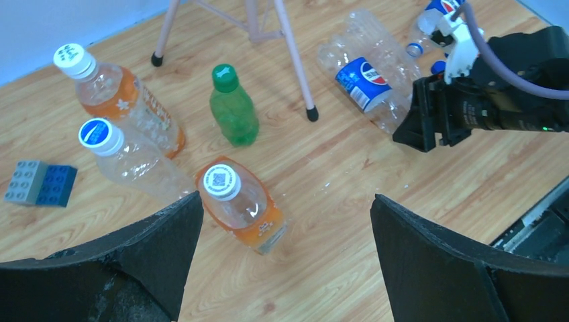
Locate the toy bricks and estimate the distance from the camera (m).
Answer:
[40, 182], 0.432 m

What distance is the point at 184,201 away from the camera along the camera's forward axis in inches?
4.88

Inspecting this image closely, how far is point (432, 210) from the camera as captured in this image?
44.6 centimetres

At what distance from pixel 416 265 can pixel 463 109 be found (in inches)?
12.60

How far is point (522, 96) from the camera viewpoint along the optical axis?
10.33 inches

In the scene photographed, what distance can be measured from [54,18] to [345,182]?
0.586m

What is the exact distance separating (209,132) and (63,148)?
24.6 cm

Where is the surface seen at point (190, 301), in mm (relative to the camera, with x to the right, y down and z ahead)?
(-137, 191, 400)

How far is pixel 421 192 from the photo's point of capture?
455 mm

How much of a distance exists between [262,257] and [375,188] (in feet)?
0.667

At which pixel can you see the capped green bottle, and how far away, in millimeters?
(233, 111), 389 millimeters

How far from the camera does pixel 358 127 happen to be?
499 millimetres

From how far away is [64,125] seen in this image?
50.2 centimetres

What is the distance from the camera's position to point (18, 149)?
484mm

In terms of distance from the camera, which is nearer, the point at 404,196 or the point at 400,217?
the point at 400,217

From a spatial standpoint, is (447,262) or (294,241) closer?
(447,262)

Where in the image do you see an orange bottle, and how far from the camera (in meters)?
(241, 211), 0.287 meters

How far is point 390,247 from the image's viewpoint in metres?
0.121

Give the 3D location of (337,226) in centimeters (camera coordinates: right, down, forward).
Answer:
(7.1, 9.5, 43.7)
